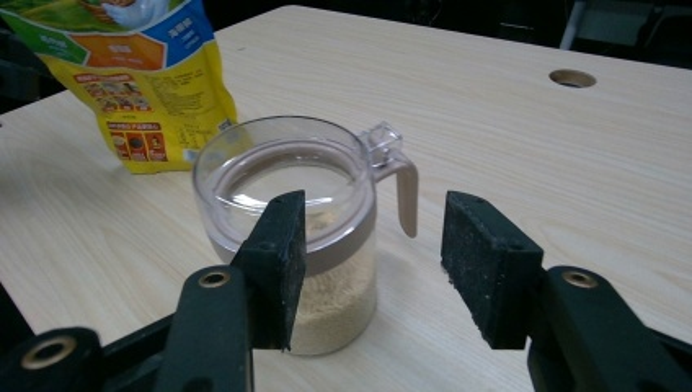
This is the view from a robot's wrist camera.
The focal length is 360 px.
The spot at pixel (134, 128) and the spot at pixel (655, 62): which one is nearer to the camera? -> the spot at pixel (134, 128)
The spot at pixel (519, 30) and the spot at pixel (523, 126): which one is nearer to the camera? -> the spot at pixel (523, 126)
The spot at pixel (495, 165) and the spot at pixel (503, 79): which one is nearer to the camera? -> the spot at pixel (495, 165)
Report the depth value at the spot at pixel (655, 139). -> 0.323 m
